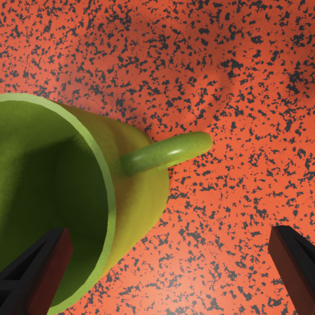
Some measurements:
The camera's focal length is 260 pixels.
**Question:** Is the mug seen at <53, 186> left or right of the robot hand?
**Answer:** left

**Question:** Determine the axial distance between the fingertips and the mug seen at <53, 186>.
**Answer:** 10.2 cm

